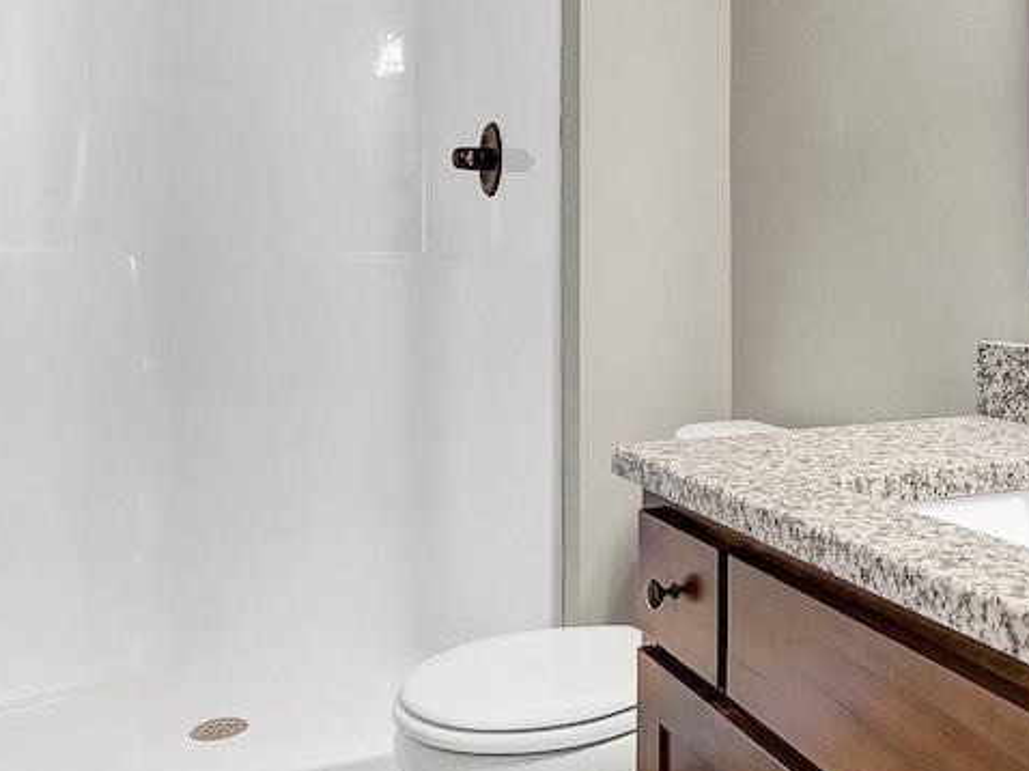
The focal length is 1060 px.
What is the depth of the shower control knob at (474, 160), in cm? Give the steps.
Edges: (488, 123), (488, 197)
True span ≈ 16.8 cm
Span in pixels = 197 − 123 = 74 px
Distance from the camera = focal length × true span ÷ span in pixels = 1060 × 16.8 ÷ 74 = 240.6 cm
